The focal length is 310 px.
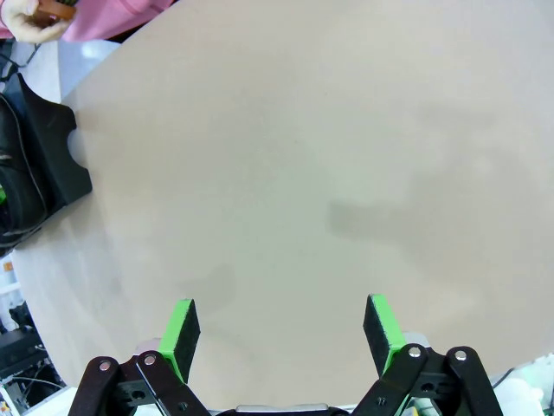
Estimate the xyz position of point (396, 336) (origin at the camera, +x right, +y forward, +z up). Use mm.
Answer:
(41, 98, -42)

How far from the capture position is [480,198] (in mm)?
271

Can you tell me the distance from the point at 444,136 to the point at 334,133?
0.374ft

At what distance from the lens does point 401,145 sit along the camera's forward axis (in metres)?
0.293

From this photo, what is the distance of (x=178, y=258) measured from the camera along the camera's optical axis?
0.408m

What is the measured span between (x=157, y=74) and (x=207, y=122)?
0.114 meters

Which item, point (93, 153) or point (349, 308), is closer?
point (349, 308)

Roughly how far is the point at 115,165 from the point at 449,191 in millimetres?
443

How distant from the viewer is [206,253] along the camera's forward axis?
390 mm

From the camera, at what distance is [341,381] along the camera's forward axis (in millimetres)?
354

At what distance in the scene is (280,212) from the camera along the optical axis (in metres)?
0.348

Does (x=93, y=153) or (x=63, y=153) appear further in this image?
(x=93, y=153)

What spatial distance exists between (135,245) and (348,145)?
33.1 centimetres

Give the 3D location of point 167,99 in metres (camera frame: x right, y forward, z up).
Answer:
(-0.144, 0.378, 0.152)

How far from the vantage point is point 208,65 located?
0.351 meters

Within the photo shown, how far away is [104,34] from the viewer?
1.460 ft

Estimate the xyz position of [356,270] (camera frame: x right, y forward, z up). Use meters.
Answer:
(0.085, 0.328, -0.060)

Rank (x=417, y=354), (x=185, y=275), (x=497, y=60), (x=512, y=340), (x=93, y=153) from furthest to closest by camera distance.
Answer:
(x=93, y=153), (x=185, y=275), (x=512, y=340), (x=497, y=60), (x=417, y=354)

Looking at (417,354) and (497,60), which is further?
(497,60)

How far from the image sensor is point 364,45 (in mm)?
288

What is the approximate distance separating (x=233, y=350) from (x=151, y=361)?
1.131ft

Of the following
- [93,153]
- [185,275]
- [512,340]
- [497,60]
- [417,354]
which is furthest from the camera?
[93,153]

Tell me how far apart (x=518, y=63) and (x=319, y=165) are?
25.4 cm
